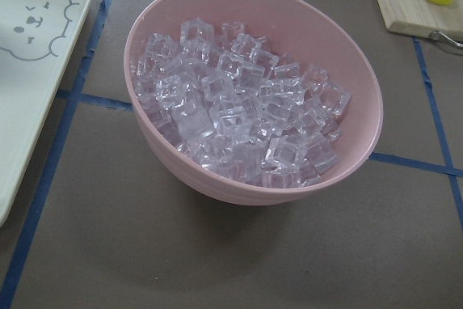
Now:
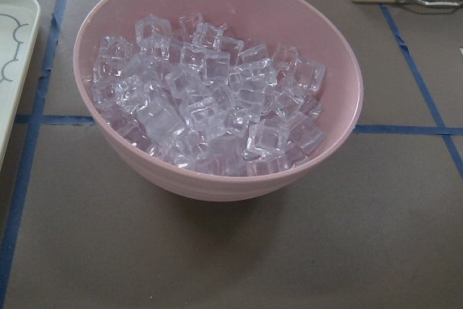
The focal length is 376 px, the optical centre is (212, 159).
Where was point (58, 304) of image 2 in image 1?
[73, 270]
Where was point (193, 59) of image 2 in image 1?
[230, 67]
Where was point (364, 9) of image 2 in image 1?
[398, 40]
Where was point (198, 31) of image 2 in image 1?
[238, 40]
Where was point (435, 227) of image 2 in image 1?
[425, 260]
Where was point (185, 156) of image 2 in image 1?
[209, 157]
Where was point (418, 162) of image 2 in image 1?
[421, 196]
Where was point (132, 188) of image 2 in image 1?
[153, 176]
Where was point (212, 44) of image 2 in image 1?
[248, 55]
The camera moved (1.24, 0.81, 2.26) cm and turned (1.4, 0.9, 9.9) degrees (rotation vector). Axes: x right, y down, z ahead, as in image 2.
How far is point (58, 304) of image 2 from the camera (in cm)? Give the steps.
Same point in image 1: (73, 270)
Lens distortion: small
With the camera's turn undone = (73, 270) rotated by (-1.4, -0.9, -9.9) degrees = (87, 304)
Disparity in x = 87 − 58 = 29 px
Pixels from centre = 87 − 212 = -125 px
Depth = (focal length × move right − pixels from centre × move ahead) / disparity = (376 × 1.24 − (-125) × 2.26) / 29 = (466.24 − (-282.5)) / 29 = 748.74 / 29 = 25.8 cm
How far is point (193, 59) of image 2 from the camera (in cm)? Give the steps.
Same point in image 1: (230, 67)
Lens distortion: small
With the camera's turn undone = (230, 67) rotated by (-1.4, -0.9, -9.9) degrees = (209, 75)
Disparity in x = 209 − 193 = 16 px
Pixels from centre = 209 − 212 = -3 px
Depth = (focal length × move right − pixels from centre × move ahead) / disparity = (376 × 1.24 − (-3) × 2.26) / 16 = (466.24 − (-6.78)) / 16 = 473.02 / 16 = 29.6 cm
